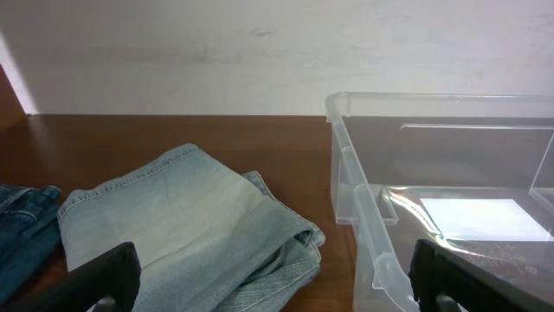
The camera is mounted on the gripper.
Q: If the gripper moves 230 mm in the direction it points, is it still short of the light-blue denim garment @ (226, 245), or not? Yes or no?
A: no
Q: you're the gripper. is the dark blue garment @ (29, 230) less than 170 mm from your fingertips? Yes or no?
A: no
Q: Measure the sideways offset of the light-blue denim garment @ (226, 245) from the jaws.
A: left by 49 mm
